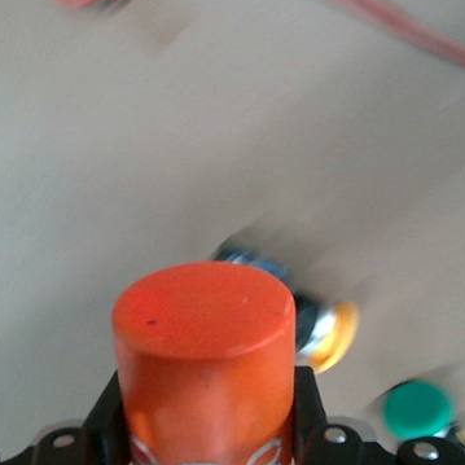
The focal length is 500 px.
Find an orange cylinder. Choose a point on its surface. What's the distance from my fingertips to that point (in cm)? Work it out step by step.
Where the fingertips would meet: pixel (214, 393), depth ≈ 16.4 cm
Orange cylinder: pixel (204, 330), depth ≈ 11.8 cm
Forward = object depth - fingertip depth = 11.8 - 16.4 = -4.6 cm
Right of the fingertips ≈ 0.0 cm
Down from the fingertips ≈ -3.2 cm
Total distance = sqrt(forward^2 + right^2 + down^2) = sqrt((-4.6)^2 + 0.0^2 + (-3.2)^2) = 5.6 cm
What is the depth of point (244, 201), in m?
0.264
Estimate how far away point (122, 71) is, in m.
0.242
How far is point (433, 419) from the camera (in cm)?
27.3
